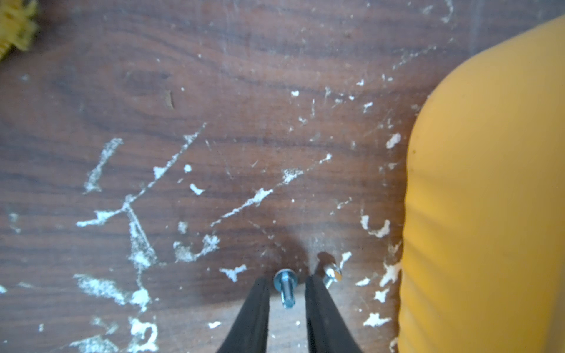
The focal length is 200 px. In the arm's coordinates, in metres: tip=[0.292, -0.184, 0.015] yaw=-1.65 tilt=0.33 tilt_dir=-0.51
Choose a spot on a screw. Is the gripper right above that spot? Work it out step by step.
Screw: pixel (285, 280)
Where the gripper would land: (284, 286)
Gap right in the image ≈ 0.001 m
Gap up in the image ≈ 0.002 m
Image right, in the arm's axes = (cos(yaw), sin(yaw)) = (cos(-1.65), sin(-1.65)) = (-0.079, -0.997)
Image up, in the arm's axes = (-sin(yaw), cos(yaw)) = (0.997, -0.079)
Move = gap right * image right + gap up * image up = 0.001 * (-0.079, -0.997) + 0.002 * (0.997, -0.079) = (0.002, -0.001) m
New position = tip + move = (0.292, -0.184) + (0.002, -0.001) = (0.294, -0.185) m
Distance to move = sqrt(0.002^2 + (-0.001)^2) = 0.002 m
Lined up (within 0.02 m)? 0.002 < 0.02, so yes
